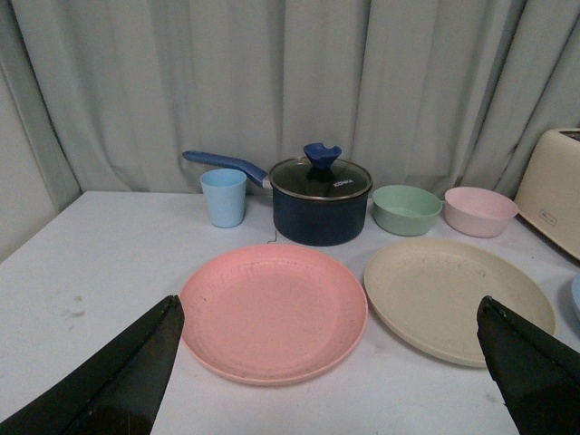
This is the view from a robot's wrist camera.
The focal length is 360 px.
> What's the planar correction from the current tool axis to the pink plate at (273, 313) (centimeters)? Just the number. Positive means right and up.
-2.9, -25.4
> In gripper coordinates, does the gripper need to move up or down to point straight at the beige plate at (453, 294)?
down
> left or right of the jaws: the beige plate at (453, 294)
right
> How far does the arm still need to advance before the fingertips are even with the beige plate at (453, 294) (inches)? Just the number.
11.4
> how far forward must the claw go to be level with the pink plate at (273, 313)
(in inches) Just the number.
10.1
